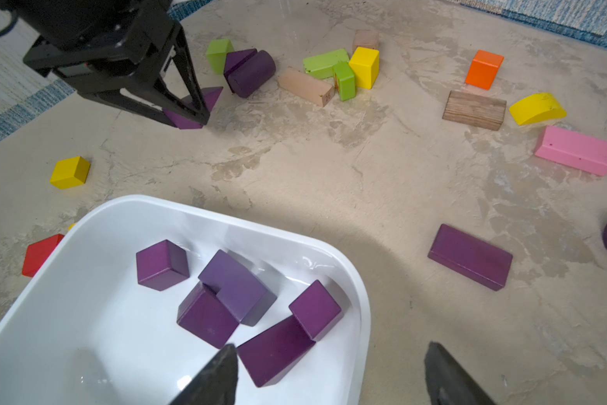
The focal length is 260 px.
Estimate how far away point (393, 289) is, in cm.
22.7
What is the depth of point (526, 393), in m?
0.19
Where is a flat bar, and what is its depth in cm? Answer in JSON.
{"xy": [470, 256], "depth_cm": 21.8}
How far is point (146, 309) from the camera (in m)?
0.24
